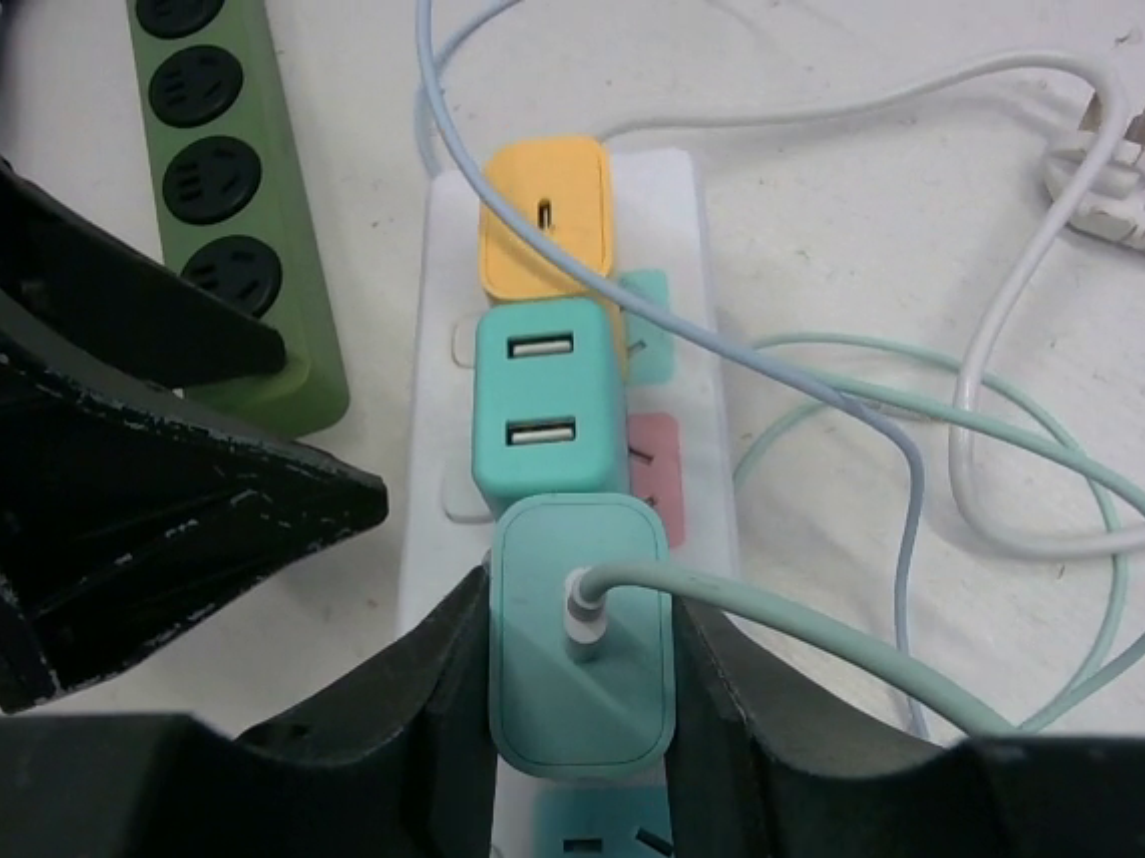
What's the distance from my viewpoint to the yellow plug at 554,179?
6.3in

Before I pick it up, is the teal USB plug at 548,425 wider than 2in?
Nope

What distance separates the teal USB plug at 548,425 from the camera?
5.4in

